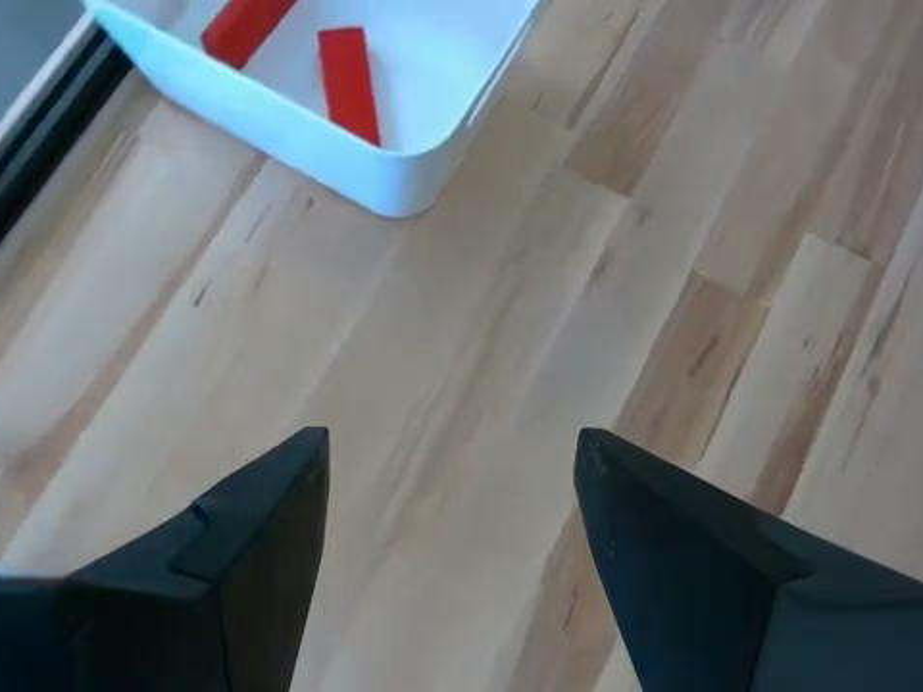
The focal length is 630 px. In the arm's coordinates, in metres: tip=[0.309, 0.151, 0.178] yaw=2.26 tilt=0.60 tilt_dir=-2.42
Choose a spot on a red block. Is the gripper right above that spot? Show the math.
Red block: at (345, 45)
Where the gripper would land: (439, 491)
Gap right in the picture ≈ -0.046 m
Gap up in the picture ≈ 0.229 m
Picture right, in the arm's axes = (cos(yaw), sin(yaw)) = (cos(2.26), sin(2.26)) = (-0.636, 0.772)
Picture up, in the arm's axes = (-sin(yaw), cos(yaw)) = (-0.772, -0.636)
Move = gap right · picture right + gap up · picture up = -0.046 · (-0.636, 0.772) + 0.229 · (-0.772, -0.636) = (-0.148, -0.181) m
Target = tip + move = (0.309, 0.151) + (-0.148, -0.181) = (0.161, -0.030) m
Length of the move = √((-0.148)² + (-0.181)²) = 0.234 m
Lined up (within 0.02 m)? 0.234 ≥ 0.02, so no
